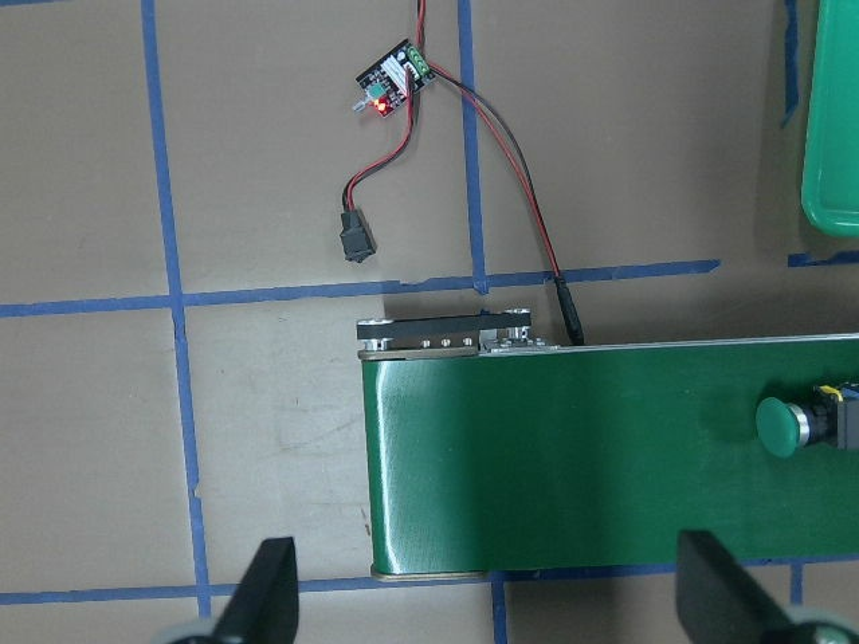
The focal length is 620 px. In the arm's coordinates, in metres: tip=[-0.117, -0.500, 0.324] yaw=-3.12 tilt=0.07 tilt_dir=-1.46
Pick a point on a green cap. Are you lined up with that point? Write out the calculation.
Green cap: pixel (776, 421)
Spot straight below the gripper: (458, 395)
Gap right in the picture: about 0.207 m
Gap up in the picture: about -0.020 m
Picture right, in the arm's axes = (cos(yaw), sin(yaw)) = (cos(-3.12), sin(-3.12)) = (-1.000, -0.022)
Picture up, in the arm's axes = (-sin(yaw), cos(yaw)) = (0.022, -1.000)
Move = gap right * picture right + gap up * picture up = 0.207 * (-1.000, -0.022) + (-0.020) * (0.022, -1.000) = (-0.207, 0.015) m
Goal = tip + move = (-0.117, -0.500) + (-0.207, 0.015) = (-0.324, -0.485) m
Distance to move = sqrt((-0.207)^2 + 0.015^2) = 0.208 m
Lined up (within 0.02 m)? 0.208 >= 0.02, so no
